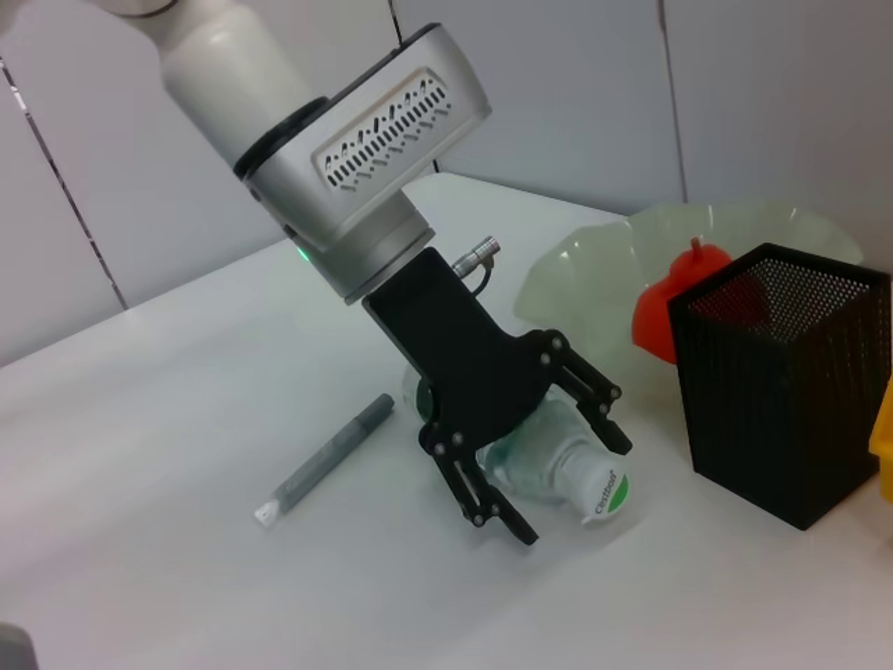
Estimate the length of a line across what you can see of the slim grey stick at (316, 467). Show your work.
Actual size: about 12.4 cm
Opposite edges: (259, 522), (390, 398)
Apparent size = sqrt((390 - 259)^2 + (522 - 398)^2) = 180 px
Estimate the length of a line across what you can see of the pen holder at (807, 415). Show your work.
Actual size: about 13.5 cm
Opposite edges: (779, 247), (779, 517)
Apparent size = 517 - 247 = 270 px
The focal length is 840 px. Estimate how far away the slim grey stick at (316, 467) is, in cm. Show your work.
Distance = focal length * actual size / apparent size = 840 * 12.4 / 180 = 57.9 cm
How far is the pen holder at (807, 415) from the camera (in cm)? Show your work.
Distance = focal length * actual size / apparent size = 840 * 13.5 / 270 = 42.0 cm
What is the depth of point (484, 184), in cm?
96.7
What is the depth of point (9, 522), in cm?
59.7
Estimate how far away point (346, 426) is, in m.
0.572
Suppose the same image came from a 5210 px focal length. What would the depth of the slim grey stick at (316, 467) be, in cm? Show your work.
Distance = focal length * actual size / apparent size = 5210 * 12.4 / 180 = 358.9 cm
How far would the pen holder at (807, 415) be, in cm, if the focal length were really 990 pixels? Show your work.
Distance = focal length * actual size / apparent size = 990 * 13.5 / 270 = 49.5 cm
